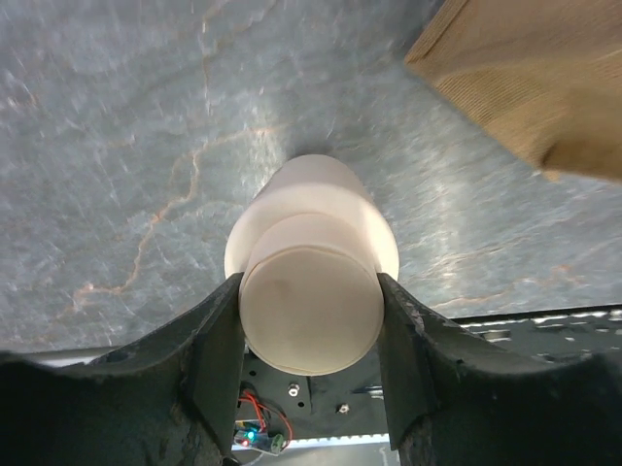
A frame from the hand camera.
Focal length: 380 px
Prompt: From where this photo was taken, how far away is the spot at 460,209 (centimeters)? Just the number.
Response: 30.6

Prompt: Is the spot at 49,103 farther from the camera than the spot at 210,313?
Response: yes

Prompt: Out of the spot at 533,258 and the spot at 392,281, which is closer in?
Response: spot at 392,281

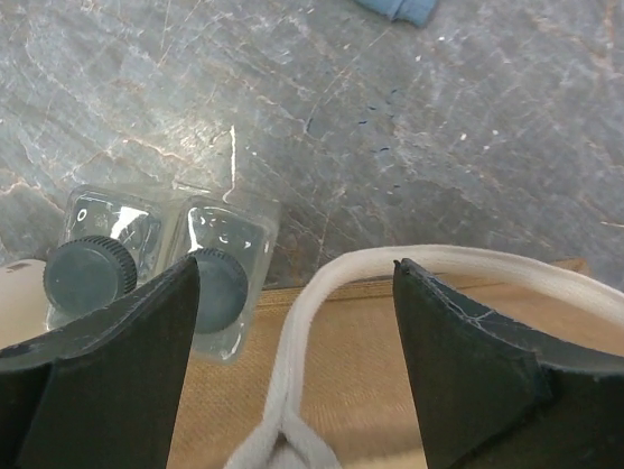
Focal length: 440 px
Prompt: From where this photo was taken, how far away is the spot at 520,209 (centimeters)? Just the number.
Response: 36.7

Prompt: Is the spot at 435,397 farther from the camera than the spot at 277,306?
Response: no

